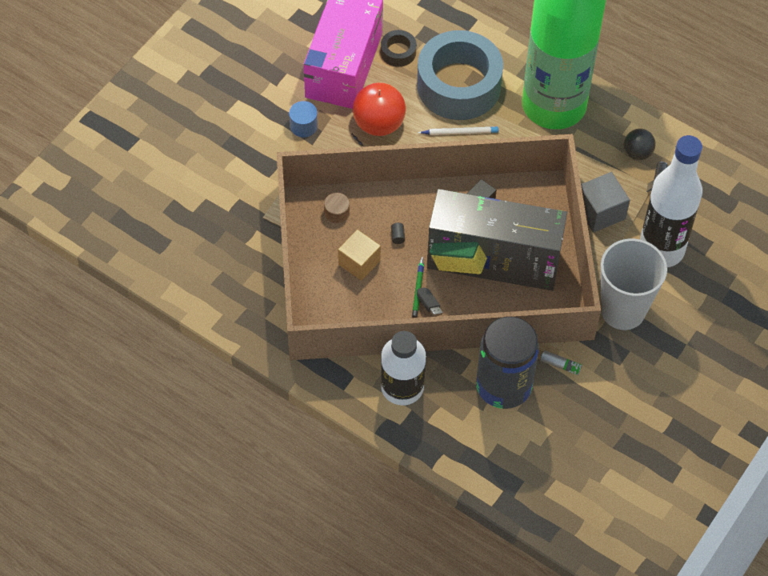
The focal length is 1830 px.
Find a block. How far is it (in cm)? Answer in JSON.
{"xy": [604, 202], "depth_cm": 232.1}
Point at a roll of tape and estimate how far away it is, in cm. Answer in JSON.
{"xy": [464, 53], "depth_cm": 246.8}
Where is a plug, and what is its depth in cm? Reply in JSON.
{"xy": [429, 302], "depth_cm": 227.0}
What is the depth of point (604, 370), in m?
2.257
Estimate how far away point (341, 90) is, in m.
2.418
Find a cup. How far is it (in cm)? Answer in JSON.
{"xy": [633, 276], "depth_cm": 228.0}
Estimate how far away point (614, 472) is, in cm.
218.9
